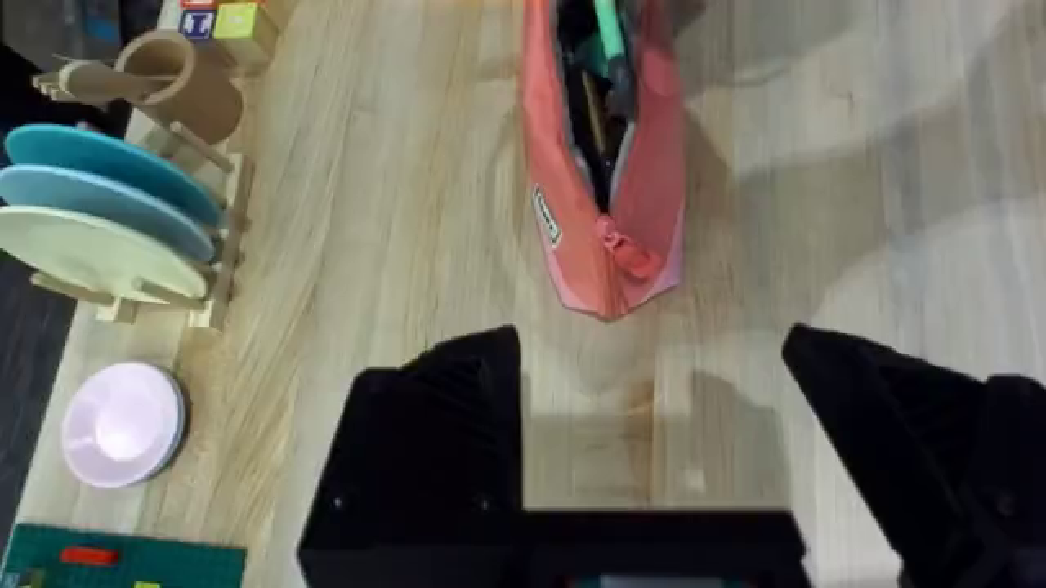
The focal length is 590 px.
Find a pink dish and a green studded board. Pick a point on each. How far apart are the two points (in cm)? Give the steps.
Pink dish: at (123, 427), depth ≈ 38.7 cm
Green studded board: at (188, 562), depth ≈ 36.7 cm
Gap in the image plane ≈ 9.6 cm
Depth gap = 38.7 - 36.7 = 2.0 cm
Straight-line distance = √(gap in the image plane² + depth gap²) = √(9.6² + 2.0²) = 9.8 cm
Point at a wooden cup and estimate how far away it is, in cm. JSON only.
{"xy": [178, 85], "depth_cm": 39.4}
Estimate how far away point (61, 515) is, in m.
0.387
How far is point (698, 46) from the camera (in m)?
0.419
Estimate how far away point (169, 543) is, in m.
0.371
